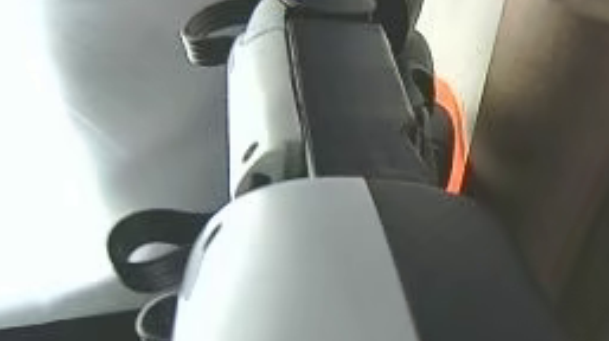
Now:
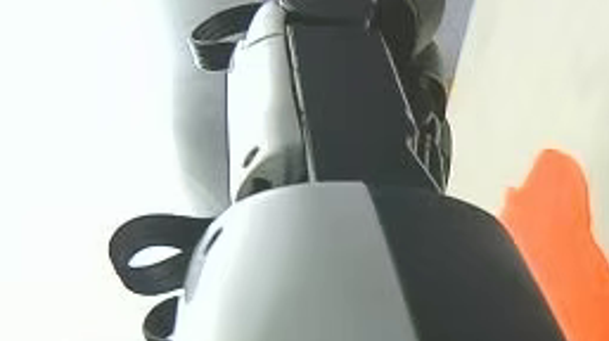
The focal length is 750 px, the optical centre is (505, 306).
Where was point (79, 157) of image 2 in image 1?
out of view
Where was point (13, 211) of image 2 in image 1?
out of view
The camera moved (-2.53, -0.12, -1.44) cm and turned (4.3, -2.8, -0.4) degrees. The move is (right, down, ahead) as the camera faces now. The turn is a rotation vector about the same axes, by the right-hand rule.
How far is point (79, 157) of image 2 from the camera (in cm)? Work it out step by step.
Same point in image 1: out of view, so can't triangulate
Estimated depth ≈ 38.1 cm
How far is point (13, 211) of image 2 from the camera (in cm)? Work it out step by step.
Same point in image 1: out of view, so can't triangulate
Estimated depth ≈ 39.3 cm
